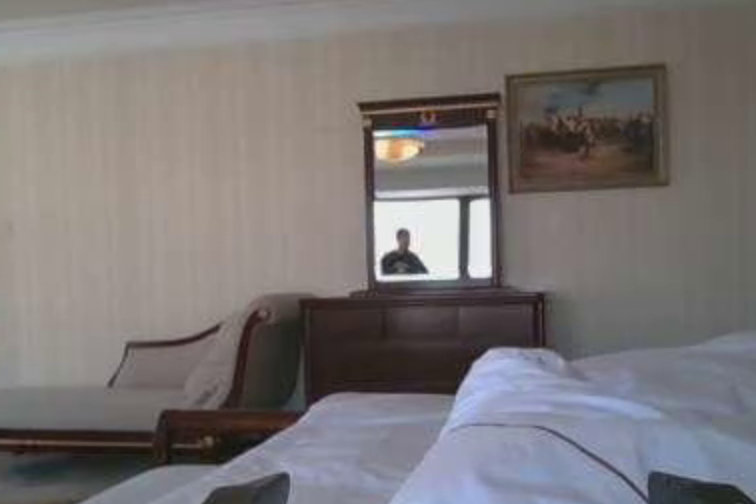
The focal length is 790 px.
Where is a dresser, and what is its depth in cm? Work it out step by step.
Position in the image: (369, 343)
Edge pixels: (304, 350), (544, 333)
Span in pixels = √((544 − 304)² + (350 − 333)²) = 241 px
Physical span ≈ 114.2 cm
Distance from the camera = focal length × physical span ÷ span in pixels = 790 × 114.2 ÷ 241 = 374.3 cm
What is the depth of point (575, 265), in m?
4.035
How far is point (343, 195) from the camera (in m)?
4.234
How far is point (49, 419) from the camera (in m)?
3.775
